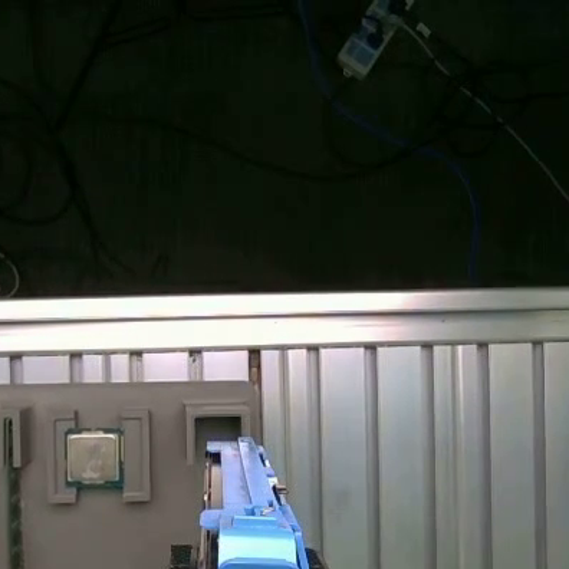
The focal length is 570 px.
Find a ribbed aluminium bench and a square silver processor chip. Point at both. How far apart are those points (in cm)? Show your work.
Ribbed aluminium bench: pixel (477, 474), depth ≈ 39.6 cm
Square silver processor chip: pixel (94, 460), depth ≈ 36.0 cm
Gap across the image ≈ 26.1 cm
Depth gap = 39.6 − 36.0 = 3.6 cm
Distance = √(gap across the image² + depth gap²) = √(26.1² + 3.6²) = 26.3 cm
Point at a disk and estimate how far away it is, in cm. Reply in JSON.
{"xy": [246, 490], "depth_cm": 16.9}
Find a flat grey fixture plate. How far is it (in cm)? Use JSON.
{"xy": [88, 562], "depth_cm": 37.1}
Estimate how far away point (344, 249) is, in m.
1.24
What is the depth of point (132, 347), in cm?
38.2
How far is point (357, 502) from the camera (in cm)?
39.2
